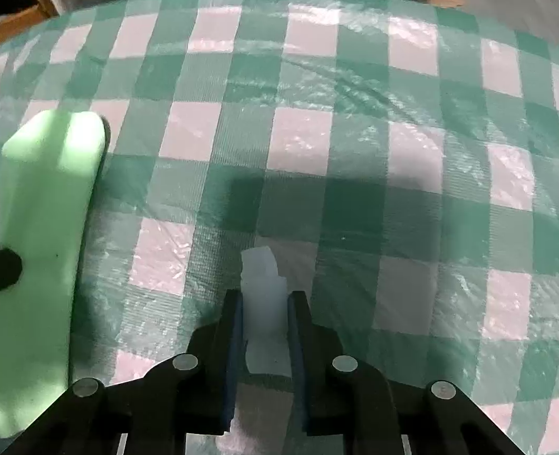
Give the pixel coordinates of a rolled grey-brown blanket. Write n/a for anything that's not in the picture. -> n/a
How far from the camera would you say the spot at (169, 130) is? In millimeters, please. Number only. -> 165
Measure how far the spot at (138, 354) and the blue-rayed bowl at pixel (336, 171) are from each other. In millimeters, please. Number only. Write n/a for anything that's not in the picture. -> n/a
